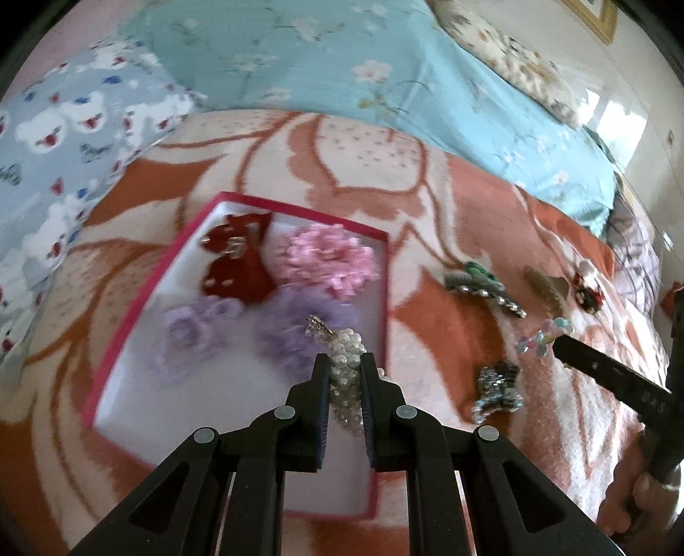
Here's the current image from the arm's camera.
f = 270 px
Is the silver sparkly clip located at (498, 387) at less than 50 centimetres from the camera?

Yep

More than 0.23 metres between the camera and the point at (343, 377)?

Nope

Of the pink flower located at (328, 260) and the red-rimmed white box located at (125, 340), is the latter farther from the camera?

Nope

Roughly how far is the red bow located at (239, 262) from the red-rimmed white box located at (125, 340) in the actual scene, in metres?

Looks like 0.129 metres.

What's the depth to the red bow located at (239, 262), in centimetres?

Roughly 23.9 centimetres.

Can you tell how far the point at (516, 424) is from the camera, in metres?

I'd estimate 0.210 metres.

